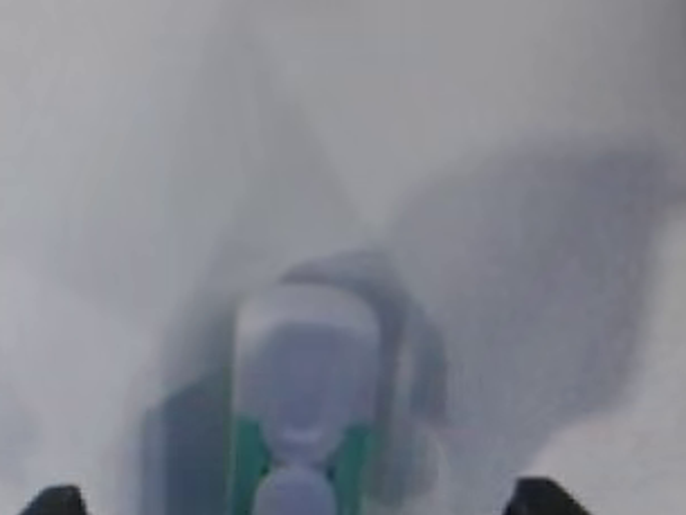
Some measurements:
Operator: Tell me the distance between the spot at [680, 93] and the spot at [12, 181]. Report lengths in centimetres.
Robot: About 7.1 cm.
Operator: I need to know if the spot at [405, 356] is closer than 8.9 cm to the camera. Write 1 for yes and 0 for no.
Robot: 0
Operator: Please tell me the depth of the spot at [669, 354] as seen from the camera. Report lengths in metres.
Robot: About 0.127 m.
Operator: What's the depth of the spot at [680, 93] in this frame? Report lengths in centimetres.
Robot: About 11.8 cm.
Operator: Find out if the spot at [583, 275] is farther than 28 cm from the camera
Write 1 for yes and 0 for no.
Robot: 0
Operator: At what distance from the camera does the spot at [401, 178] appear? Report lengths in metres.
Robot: About 0.119 m.
